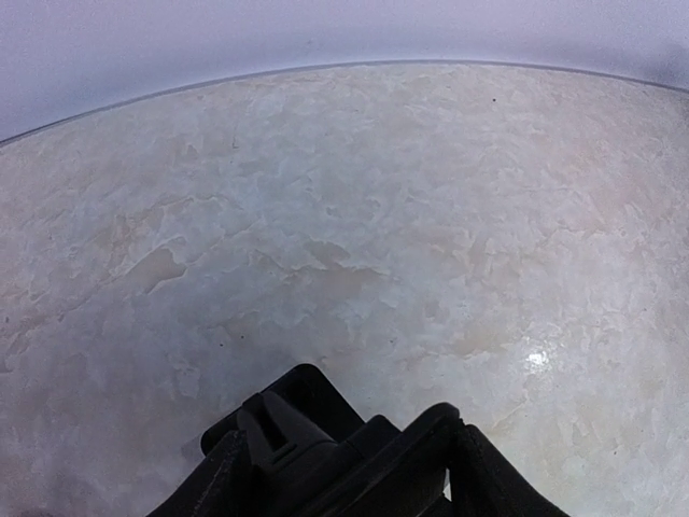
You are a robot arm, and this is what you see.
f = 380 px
> Give the 3D distance separating point (268, 32) and point (371, 375).
31.9 cm
> Give the 3D distance separating point (335, 311) and point (139, 497).
15.8 cm
> Give the 3D distance separating point (222, 447) and point (159, 192).
22.7 cm
> In this image, is point (335, 311) over 10 cm away from the camera?
yep
> Looking at this photo, what's the depth of point (371, 375)?
19.9 cm
> What distance separates point (159, 192) from the camera?
25.6 cm
